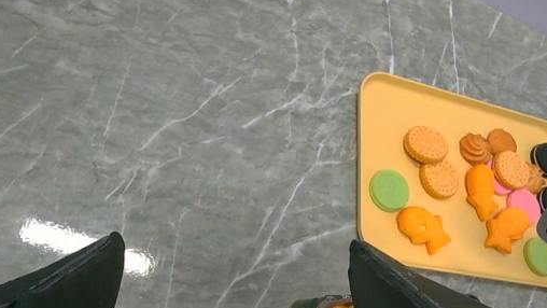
1. Can I get the width of the orange cookie near (426, 147)?
Approx. 4.9 cm.
2. So how far away from us is the yellow tray near (395, 103) in this picture?
Approx. 49.2 cm.
